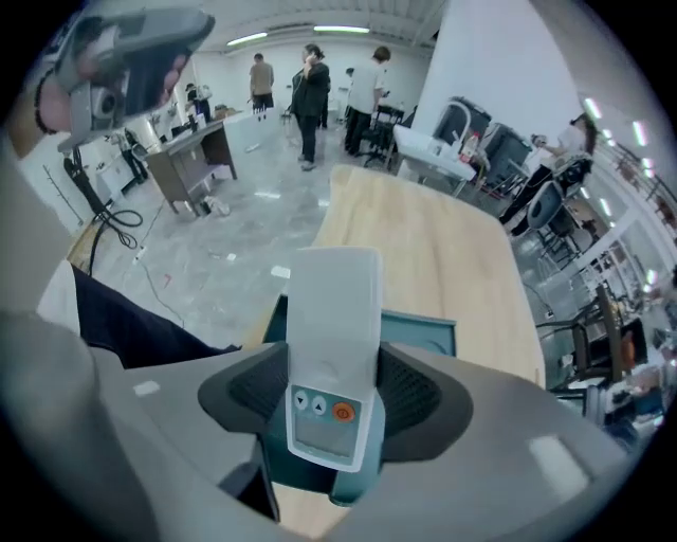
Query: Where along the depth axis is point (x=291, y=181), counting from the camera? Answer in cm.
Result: Looks like 176.0 cm.
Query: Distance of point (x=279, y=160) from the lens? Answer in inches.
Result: The depth is 81.8 in.
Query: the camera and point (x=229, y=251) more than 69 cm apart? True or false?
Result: true
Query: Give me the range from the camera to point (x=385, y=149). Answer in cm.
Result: 210.2 cm or so.
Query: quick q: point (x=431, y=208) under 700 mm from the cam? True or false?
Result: true
